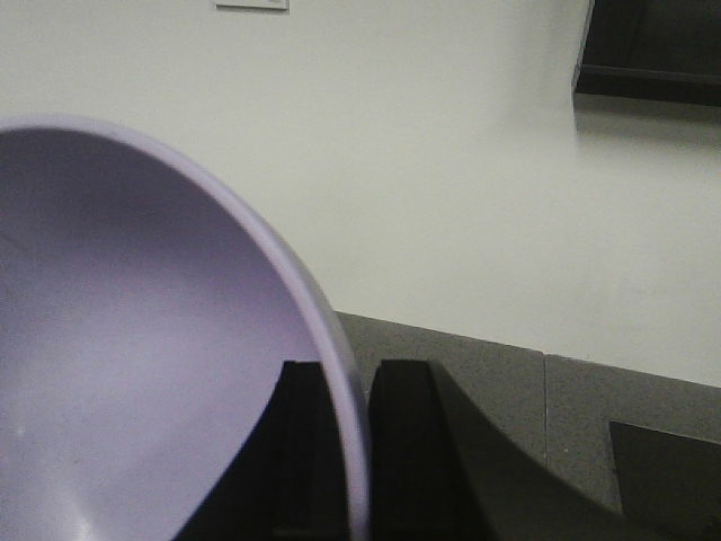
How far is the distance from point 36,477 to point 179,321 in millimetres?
63

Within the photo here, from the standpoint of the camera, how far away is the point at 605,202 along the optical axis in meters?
0.587

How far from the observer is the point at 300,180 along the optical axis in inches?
26.72

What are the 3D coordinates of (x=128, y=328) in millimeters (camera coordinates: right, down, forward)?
(-66, 22, 162)

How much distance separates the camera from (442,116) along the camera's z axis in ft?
1.971

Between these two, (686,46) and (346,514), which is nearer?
(346,514)

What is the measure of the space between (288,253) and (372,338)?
23.50 inches

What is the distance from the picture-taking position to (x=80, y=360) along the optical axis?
0.165 metres

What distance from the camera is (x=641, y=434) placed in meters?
0.549

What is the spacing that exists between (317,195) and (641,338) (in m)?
0.407

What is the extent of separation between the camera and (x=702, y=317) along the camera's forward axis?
605mm

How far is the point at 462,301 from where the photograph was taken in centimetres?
67.9

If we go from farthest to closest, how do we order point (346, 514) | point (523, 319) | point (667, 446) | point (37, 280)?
1. point (523, 319)
2. point (667, 446)
3. point (37, 280)
4. point (346, 514)

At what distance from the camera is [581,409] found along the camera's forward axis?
0.583 m

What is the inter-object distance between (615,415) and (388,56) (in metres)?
0.441

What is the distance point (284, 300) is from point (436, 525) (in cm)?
7.6

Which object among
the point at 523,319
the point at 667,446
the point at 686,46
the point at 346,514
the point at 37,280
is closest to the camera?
the point at 346,514

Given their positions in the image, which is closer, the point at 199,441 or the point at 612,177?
the point at 199,441

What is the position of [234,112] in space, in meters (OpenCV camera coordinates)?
(-0.149, -0.167, 0.668)

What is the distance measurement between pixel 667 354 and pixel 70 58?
0.795 meters

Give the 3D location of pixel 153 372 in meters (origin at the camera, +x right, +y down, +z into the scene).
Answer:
(-0.060, 0.035, 0.164)

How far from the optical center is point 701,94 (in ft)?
1.551

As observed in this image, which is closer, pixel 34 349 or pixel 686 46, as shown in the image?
pixel 34 349
